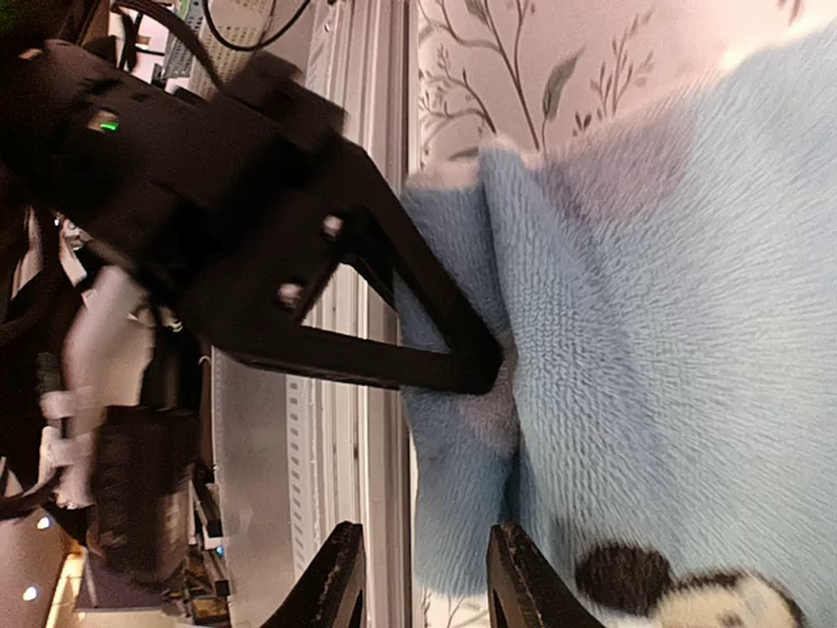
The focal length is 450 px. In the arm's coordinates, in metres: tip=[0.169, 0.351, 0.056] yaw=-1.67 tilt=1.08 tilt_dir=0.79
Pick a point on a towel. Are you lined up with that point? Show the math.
Towel: pixel (646, 264)
Where the gripper would land, going straight down: (543, 503)
Offset right in the image ≈ 0.035 m
Offset up in the image ≈ 0.062 m
Image right, in the arm's axes = (cos(yaw), sin(yaw)) = (cos(-1.67), sin(-1.67)) = (-0.099, -0.995)
Image up, in the arm's axes = (-sin(yaw), cos(yaw)) = (0.995, -0.099)
Move = offset right · image right + offset up · image up = 0.035 · (-0.099, -0.995) + 0.062 · (0.995, -0.099) = (0.058, -0.041) m
New position = tip + move = (0.169, 0.351) + (0.058, -0.041) = (0.227, 0.310) m
Length of the move = √(0.058² + (-0.041)²) = 0.071 m
Lined up (within 0.02 m)? 0.071 ≥ 0.02, so no
